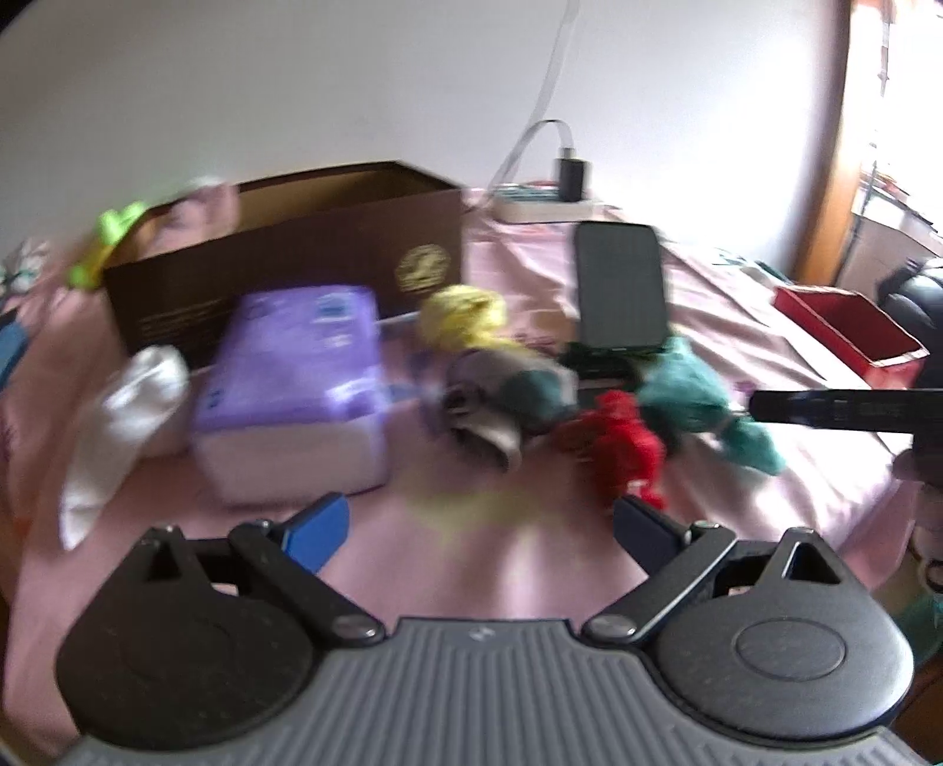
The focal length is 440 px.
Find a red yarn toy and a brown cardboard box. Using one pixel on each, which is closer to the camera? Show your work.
Red yarn toy: at (626, 456), depth ≈ 22.9 cm
Brown cardboard box: at (381, 227), depth ≈ 32.2 cm
Comparison: 22.9 < 32.2
Closer to the camera: red yarn toy
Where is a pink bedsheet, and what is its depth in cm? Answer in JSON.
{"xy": [453, 538], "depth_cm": 21.4}
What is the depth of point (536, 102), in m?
0.716
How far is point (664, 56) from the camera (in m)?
0.709
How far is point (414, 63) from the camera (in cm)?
60.1
